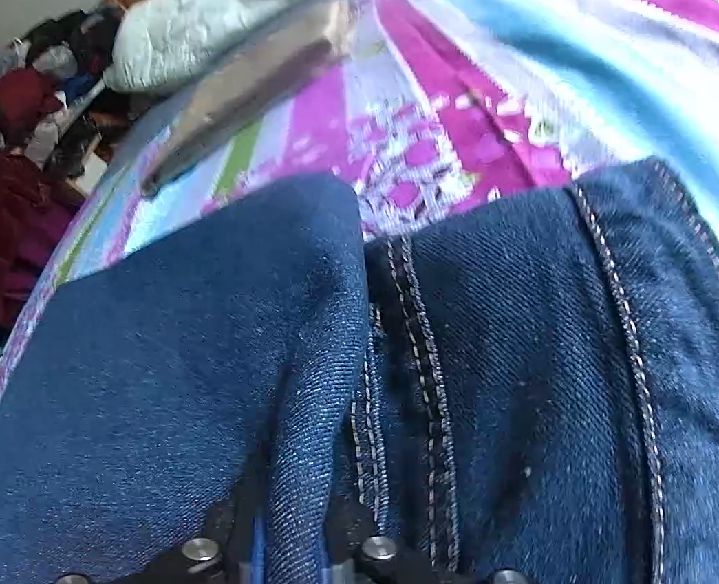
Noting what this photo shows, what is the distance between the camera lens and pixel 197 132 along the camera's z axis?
1.599 feet

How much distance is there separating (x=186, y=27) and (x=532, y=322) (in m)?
1.321

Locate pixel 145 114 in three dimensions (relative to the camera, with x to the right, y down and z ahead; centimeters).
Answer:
(-71.2, -65.9, 126.3)

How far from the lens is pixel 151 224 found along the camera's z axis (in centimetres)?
46.1

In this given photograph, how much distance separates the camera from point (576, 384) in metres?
0.098

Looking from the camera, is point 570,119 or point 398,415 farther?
point 570,119

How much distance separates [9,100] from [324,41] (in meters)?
1.388

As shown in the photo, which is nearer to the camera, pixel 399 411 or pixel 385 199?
pixel 399 411

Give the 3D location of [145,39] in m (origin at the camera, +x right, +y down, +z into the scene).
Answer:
(-0.629, -0.854, 1.063)

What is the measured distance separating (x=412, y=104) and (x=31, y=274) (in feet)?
4.289

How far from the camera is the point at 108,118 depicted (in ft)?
4.250

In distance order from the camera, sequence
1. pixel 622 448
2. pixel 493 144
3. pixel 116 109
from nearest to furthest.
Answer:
1. pixel 622 448
2. pixel 493 144
3. pixel 116 109

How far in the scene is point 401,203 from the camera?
22.4cm

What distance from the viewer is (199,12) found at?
0.990 m

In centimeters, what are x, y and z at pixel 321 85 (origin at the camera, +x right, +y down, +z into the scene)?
(-3.2, -22.6, 42.1)

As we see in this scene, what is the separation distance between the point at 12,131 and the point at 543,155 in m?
1.641

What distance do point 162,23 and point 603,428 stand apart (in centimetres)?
146.1

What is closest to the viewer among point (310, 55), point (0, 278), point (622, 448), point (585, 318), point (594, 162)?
point (622, 448)

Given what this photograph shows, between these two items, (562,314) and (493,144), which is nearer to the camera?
(562,314)

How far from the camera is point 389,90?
0.325 meters

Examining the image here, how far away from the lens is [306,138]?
0.353 meters

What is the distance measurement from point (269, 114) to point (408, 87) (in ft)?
0.664

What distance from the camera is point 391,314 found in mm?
136
